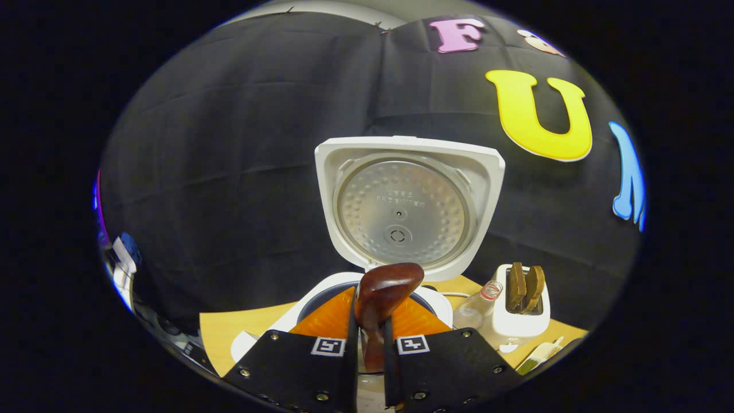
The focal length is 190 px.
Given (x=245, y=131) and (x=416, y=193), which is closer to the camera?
(x=416, y=193)

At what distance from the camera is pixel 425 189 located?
0.21m

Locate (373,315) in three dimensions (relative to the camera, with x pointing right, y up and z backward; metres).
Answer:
(0.003, -0.066, -0.087)

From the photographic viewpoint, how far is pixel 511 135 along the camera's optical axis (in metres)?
0.35

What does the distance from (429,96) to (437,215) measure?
556mm

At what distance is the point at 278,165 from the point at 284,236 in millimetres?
427

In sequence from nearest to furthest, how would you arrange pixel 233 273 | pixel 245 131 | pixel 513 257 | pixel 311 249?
1. pixel 513 257
2. pixel 245 131
3. pixel 233 273
4. pixel 311 249

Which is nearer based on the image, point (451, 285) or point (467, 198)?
point (467, 198)

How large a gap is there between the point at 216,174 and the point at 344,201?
0.69 m

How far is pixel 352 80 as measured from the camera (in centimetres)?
59.1

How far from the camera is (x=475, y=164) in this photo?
0.536 ft

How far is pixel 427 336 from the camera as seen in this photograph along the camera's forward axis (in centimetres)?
6.3

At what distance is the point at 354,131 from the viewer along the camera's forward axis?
782 mm

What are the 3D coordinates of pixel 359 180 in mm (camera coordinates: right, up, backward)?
(-11, 42, -227)

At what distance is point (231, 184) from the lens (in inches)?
24.56

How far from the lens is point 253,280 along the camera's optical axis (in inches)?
31.27

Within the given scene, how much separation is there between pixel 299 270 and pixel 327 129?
0.90 metres
